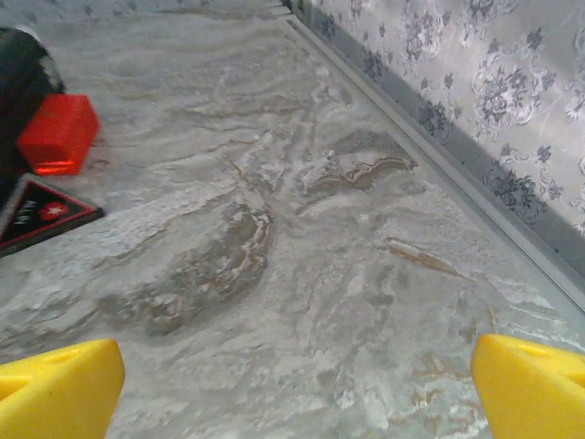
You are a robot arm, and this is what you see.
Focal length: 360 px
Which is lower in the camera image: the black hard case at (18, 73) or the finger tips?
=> The finger tips are lower in the camera image.
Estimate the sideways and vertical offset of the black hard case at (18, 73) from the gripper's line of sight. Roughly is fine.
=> 0.19 m left and 0.06 m up.
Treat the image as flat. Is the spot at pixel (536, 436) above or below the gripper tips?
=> In the image, the spot at pixel (536, 436) is below the gripper tips.
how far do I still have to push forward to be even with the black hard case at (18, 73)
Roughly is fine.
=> Looks like 0.20 m.
